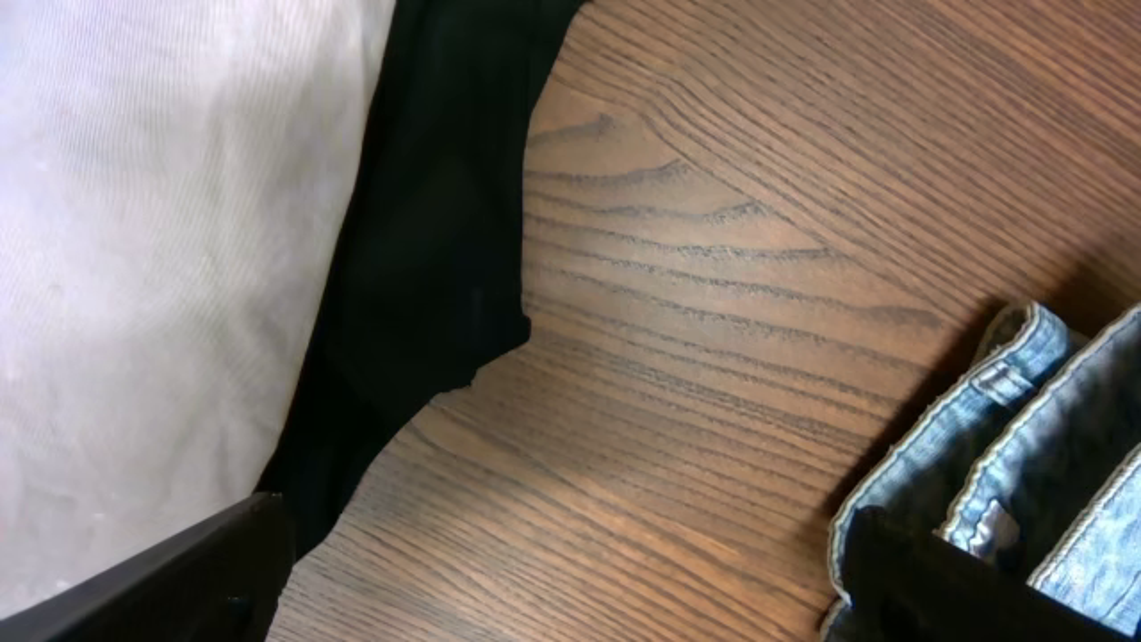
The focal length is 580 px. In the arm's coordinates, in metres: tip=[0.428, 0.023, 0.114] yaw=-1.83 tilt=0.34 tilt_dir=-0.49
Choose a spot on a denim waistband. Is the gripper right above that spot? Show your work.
Denim waistband: at (1052, 444)
Spot straight below the gripper: (544, 373)
Offset right in the image: about 0.175 m
Offset up in the image: about -0.019 m
Image right, in the arm's axes = (cos(yaw), sin(yaw)) = (cos(-1.83), sin(-1.83)) = (-0.256, -0.967)
Image up, in the arm's axes = (-sin(yaw), cos(yaw)) = (0.967, -0.256)
Move = offset right * image right + offset up * image up = 0.175 * (-0.256, -0.967) + (-0.019) * (0.967, -0.256) = (-0.063, -0.164) m
New position = tip + move = (0.428, 0.023) + (-0.063, -0.164) = (0.365, -0.141) m
Length of the move = sqrt((-0.063)^2 + (-0.164)^2) = 0.176 m
Lined up (within 0.02 m)? 0.176 >= 0.02, so no
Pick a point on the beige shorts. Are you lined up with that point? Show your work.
Beige shorts: at (161, 268)
Spot straight below the gripper: (544, 373)
Offset right in the image: about -0.103 m
Offset up in the image: about 0.040 m
Image right, in the arm's axes = (cos(yaw), sin(yaw)) = (cos(-1.83), sin(-1.83)) = (-0.256, -0.967)
Image up, in the arm's axes = (-sin(yaw), cos(yaw)) = (0.967, -0.256)
Move = offset right * image right + offset up * image up = -0.103 * (-0.256, -0.967) + 0.040 * (0.967, -0.256) = (0.065, 0.089) m
New position = tip + move = (0.428, 0.023) + (0.065, 0.089) = (0.493, 0.112) m
Length of the move = sqrt(0.065^2 + 0.089^2) = 0.110 m
Lined up (within 0.02 m)? 0.110 >= 0.02, so no
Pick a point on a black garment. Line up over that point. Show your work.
Black garment: at (428, 268)
Spot straight below the gripper: (544, 373)
Offset right in the image: about -0.038 m
Offset up in the image: about 0.039 m
Image right, in the arm's axes = (cos(yaw), sin(yaw)) = (cos(-1.83), sin(-1.83)) = (-0.256, -0.967)
Image up, in the arm's axes = (-sin(yaw), cos(yaw)) = (0.967, -0.256)
Move = offset right * image right + offset up * image up = -0.038 * (-0.256, -0.967) + 0.039 * (0.967, -0.256) = (0.047, 0.027) m
New position = tip + move = (0.428, 0.023) + (0.047, 0.027) = (0.475, 0.050) m
Length of the move = sqrt(0.047^2 + 0.027^2) = 0.054 m
Lined up before moving (within 0.02 m)? 0.054 >= 0.02, so no
